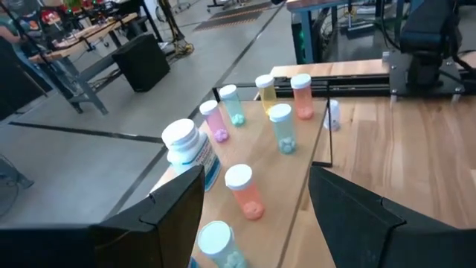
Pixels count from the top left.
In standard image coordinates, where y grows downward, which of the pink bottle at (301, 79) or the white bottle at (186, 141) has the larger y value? the white bottle
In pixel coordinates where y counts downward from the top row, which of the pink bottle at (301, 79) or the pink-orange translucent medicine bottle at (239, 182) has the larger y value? the pink-orange translucent medicine bottle
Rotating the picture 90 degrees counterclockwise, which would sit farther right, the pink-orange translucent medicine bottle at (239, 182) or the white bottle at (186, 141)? the pink-orange translucent medicine bottle
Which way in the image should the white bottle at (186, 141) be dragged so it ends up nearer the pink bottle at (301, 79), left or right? right
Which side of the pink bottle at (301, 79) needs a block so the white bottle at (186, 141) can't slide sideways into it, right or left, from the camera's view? left
